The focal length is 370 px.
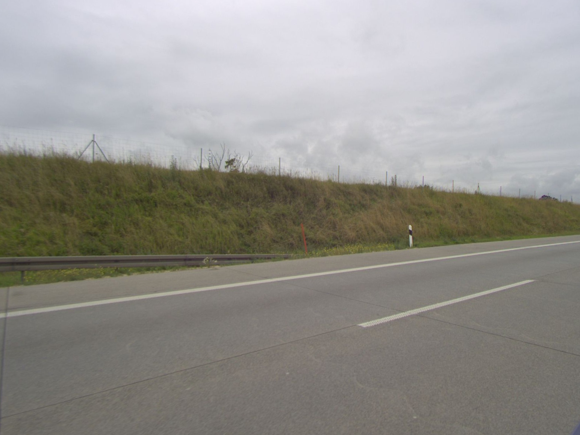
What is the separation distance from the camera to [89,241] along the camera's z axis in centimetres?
1300

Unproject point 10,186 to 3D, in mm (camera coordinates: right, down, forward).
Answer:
(-9903, -1070, 13812)

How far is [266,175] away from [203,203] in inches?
207

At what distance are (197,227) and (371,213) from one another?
11.3m

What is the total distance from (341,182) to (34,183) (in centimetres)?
1742

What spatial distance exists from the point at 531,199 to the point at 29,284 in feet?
162

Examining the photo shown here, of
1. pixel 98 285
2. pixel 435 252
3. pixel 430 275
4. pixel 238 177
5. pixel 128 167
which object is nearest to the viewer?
pixel 98 285

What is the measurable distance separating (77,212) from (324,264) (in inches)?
376

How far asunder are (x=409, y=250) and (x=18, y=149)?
16.4 meters

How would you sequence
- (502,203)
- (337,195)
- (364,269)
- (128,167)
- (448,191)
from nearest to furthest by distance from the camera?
(364,269), (128,167), (337,195), (448,191), (502,203)

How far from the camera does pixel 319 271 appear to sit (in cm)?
998

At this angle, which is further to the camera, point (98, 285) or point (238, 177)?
point (238, 177)

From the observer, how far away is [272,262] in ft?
38.5

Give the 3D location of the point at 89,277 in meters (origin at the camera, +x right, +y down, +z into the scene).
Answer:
(-4.89, 1.41, 9.41)

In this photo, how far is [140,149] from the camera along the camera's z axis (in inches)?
720

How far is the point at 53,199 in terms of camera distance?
14219 mm

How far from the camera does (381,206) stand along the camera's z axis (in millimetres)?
24313

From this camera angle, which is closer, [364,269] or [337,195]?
[364,269]

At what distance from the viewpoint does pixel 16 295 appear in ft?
24.4

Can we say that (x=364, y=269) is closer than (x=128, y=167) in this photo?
Yes

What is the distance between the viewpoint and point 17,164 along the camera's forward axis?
14872mm

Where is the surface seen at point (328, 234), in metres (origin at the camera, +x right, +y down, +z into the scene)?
(2.02, 0.82, 19.29)

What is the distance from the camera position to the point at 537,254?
1393cm
